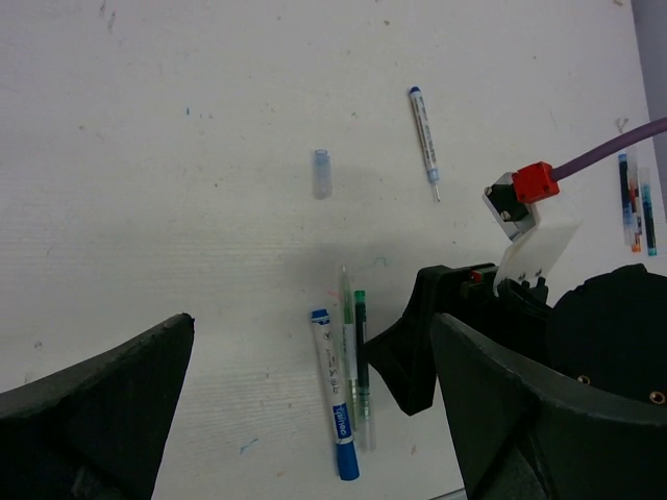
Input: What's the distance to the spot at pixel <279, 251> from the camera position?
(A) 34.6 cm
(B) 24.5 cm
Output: A
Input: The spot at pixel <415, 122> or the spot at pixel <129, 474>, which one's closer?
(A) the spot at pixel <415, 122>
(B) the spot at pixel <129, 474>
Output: B
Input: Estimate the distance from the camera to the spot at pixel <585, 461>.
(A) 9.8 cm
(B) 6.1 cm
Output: B
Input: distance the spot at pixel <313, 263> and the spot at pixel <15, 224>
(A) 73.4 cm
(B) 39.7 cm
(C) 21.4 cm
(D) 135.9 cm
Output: C
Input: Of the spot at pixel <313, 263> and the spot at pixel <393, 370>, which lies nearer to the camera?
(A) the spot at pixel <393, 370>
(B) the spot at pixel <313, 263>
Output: A
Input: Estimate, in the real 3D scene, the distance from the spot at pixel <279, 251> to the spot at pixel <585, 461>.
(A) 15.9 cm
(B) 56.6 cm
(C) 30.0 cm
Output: C
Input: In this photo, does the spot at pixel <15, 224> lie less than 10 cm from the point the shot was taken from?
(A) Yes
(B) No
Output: B
